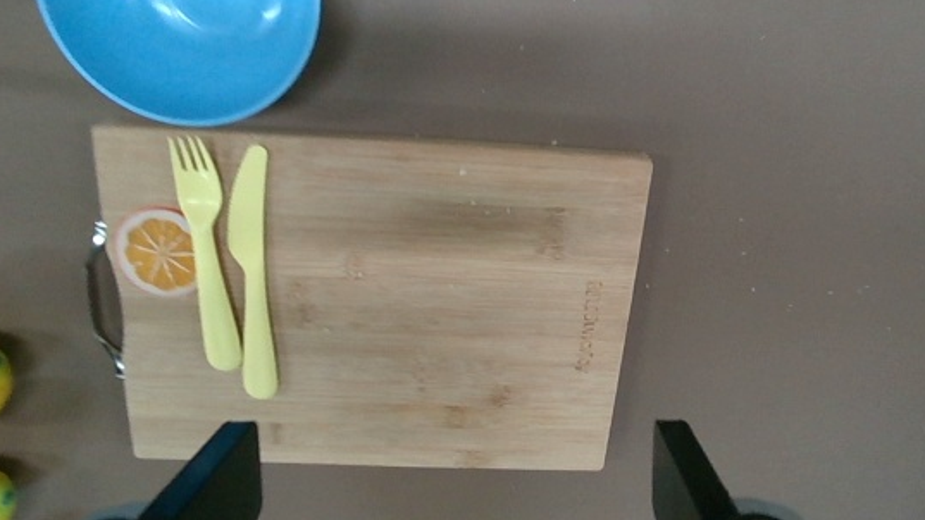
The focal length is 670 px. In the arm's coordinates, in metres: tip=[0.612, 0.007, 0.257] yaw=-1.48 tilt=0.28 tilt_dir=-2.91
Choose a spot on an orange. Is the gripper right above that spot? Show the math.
Orange: at (155, 257)
Going straight down, the gripper lands at: (463, 138)
Error right in the image ≈ -0.190 m
Error up in the image ≈ -0.064 m
Image right, in the arm's axes = (cos(yaw), sin(yaw)) = (cos(-1.48), sin(-1.48)) = (0.091, -0.996)
Image up, in the arm's axes = (-sin(yaw), cos(yaw)) = (0.996, 0.091)
Move = error right × image right + error up × image up = -0.190 × (0.091, -0.996) + (-0.064) × (0.996, 0.091) = (-0.081, 0.183) m
Goal = tip + move = (0.612, 0.007) + (-0.081, 0.183) = (0.531, 0.190) m
Length of the move = √((-0.081)² + 0.183²) = 0.200 m
Lined up (within 0.02 m)? 0.200 ≥ 0.02, so no
